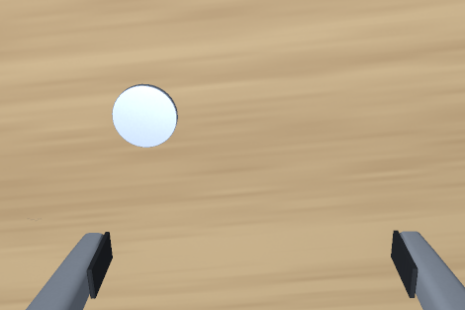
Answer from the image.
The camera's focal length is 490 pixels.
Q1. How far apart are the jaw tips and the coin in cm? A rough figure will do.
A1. roughly 5 cm

